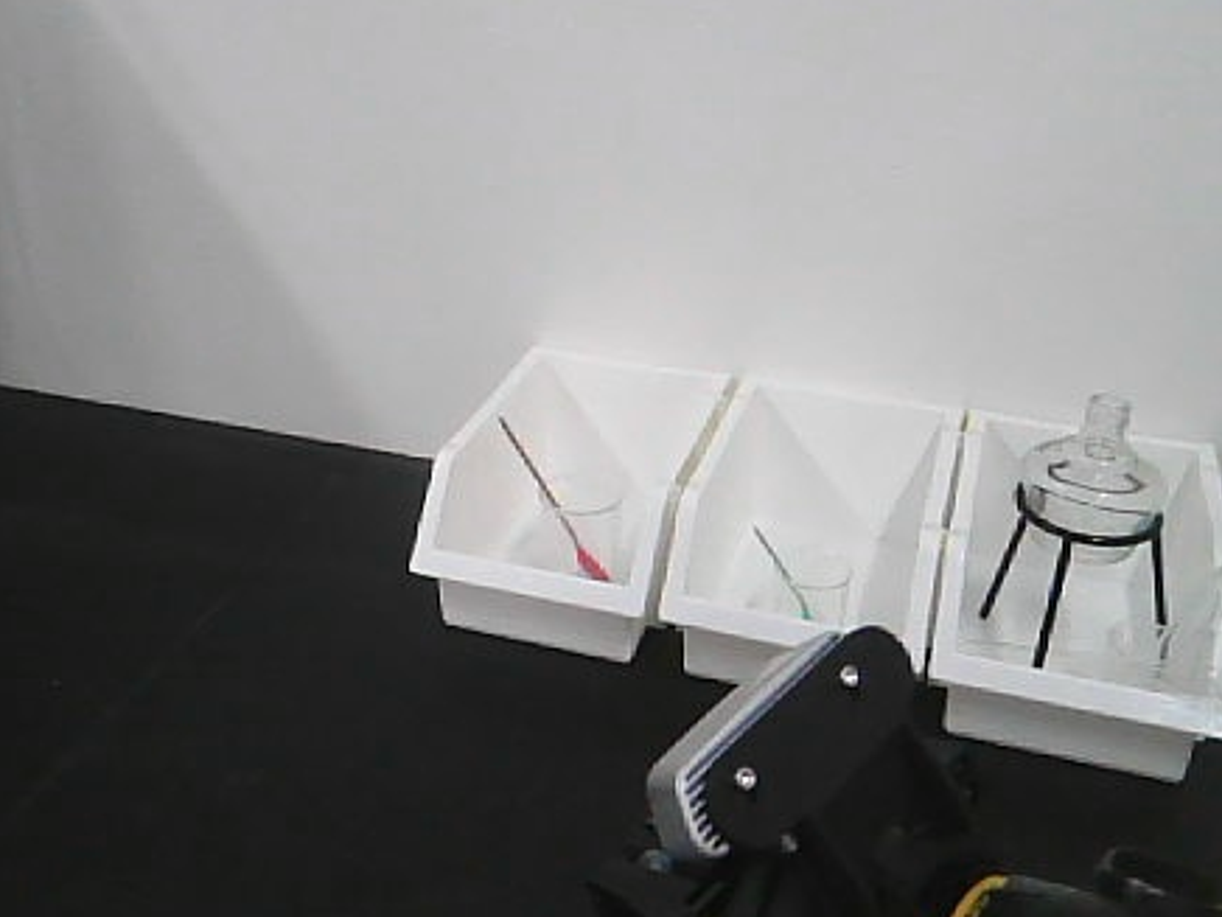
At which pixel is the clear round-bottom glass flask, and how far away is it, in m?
(1094, 475), 0.819 m
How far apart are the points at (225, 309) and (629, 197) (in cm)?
36.1
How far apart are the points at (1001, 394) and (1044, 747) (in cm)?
25.5
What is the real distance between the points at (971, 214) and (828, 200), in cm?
9.3
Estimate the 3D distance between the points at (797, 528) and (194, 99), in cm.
56.2
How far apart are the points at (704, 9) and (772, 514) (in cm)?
36.3
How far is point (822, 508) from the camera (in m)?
1.003
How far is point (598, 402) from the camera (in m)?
1.034
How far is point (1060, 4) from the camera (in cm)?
84.0
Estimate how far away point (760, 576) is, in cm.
96.1
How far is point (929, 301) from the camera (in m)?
0.931
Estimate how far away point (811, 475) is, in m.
0.996
